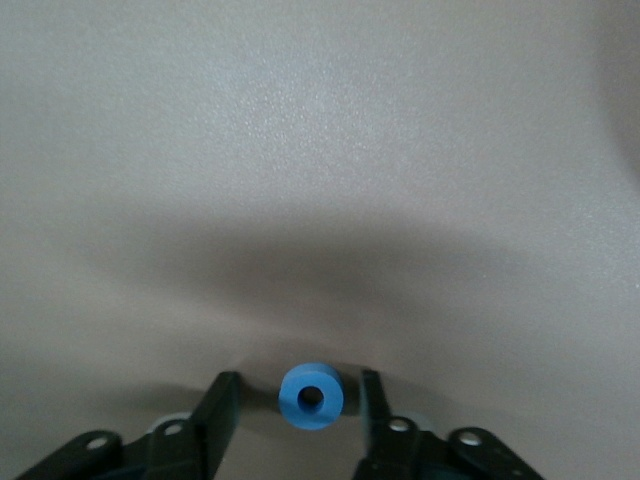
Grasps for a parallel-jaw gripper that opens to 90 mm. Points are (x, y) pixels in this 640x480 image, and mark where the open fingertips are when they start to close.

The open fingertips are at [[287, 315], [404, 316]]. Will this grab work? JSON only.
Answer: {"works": false, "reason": "misses"}

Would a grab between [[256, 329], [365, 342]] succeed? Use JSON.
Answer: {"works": false, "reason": "misses"}

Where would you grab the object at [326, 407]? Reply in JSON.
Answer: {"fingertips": [[254, 394], [368, 392]]}

